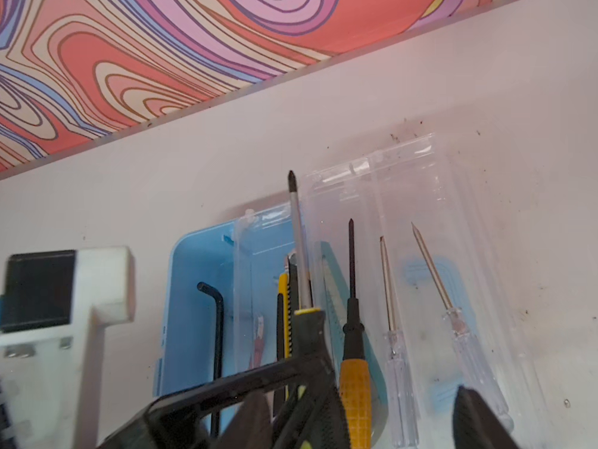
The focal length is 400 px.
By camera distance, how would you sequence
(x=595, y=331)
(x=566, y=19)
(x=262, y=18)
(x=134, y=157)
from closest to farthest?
(x=595, y=331)
(x=566, y=19)
(x=262, y=18)
(x=134, y=157)

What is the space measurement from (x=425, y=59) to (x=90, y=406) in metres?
0.51

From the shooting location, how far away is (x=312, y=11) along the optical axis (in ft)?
1.82

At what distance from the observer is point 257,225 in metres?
0.43

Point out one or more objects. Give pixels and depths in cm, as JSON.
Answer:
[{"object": "small light-blue plastic tool box", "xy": [190, 273], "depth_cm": 47.4}]

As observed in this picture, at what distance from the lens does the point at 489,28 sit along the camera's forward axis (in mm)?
497

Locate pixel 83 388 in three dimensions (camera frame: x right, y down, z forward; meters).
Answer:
(-0.083, 0.059, 0.179)

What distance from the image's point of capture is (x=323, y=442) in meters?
0.20

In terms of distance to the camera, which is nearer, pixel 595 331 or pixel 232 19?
pixel 595 331

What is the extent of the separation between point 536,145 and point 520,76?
0.10 m

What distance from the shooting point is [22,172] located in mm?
781

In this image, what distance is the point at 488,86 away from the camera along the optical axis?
46.4 cm

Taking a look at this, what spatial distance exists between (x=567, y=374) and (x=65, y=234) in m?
0.68

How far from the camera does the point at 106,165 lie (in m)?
0.70

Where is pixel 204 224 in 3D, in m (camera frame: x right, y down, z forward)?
(-0.122, -0.003, 0.563)

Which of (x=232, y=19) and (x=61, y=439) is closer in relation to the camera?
(x=61, y=439)

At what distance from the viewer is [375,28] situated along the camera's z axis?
577mm

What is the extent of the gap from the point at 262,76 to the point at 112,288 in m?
0.53
